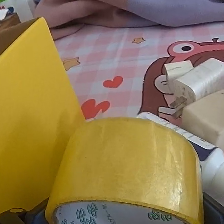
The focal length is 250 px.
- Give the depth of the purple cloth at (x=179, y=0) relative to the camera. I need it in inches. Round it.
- 14 in
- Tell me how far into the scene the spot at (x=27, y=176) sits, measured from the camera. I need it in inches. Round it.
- 6 in
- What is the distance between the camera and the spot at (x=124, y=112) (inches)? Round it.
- 10 in
